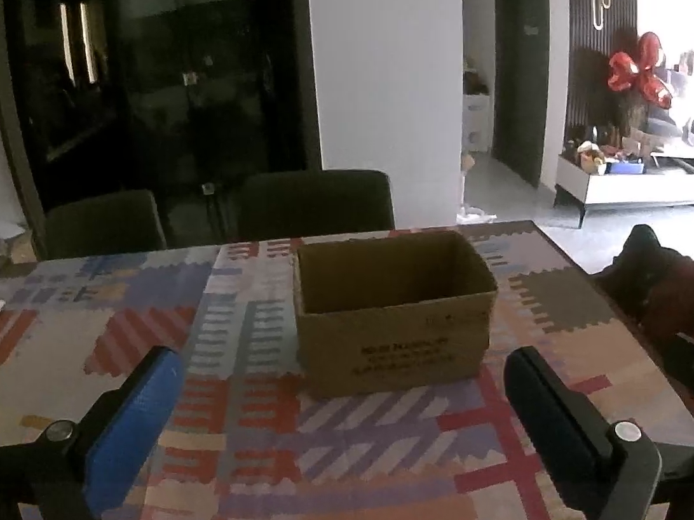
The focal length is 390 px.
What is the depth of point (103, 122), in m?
1.571
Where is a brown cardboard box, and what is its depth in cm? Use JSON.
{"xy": [391, 312], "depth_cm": 40.7}
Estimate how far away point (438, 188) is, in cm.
167.6
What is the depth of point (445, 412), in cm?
44.3
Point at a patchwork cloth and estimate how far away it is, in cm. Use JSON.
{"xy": [409, 510], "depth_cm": 33.2}
